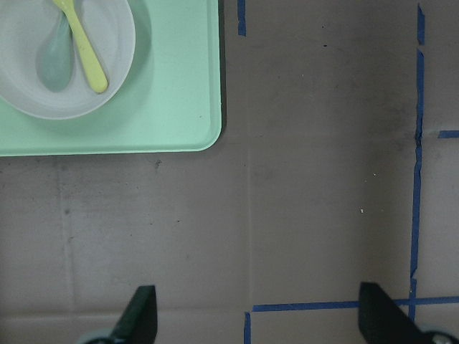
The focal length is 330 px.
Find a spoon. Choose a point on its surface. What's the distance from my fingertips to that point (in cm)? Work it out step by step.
Where the fingertips would meet: at (255, 292), depth ≈ 16.0 cm
Spoon: at (54, 57), depth ≈ 42.7 cm
Forward = object depth − fingertip depth = 42.7 − 16.0 = 26.7 cm
Right of the fingertips ≈ -23.8 cm
Down from the fingertips ≈ -20.5 cm
Straight-line distance = √(forward² + right² + down²) = √(26.7² + (-23.8)² + (-20.5)²) = 41.2 cm
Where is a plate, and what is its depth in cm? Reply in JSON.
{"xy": [29, 21], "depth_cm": 42.1}
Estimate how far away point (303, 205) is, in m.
0.458
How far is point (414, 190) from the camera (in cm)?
46.1
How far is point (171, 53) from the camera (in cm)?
43.3
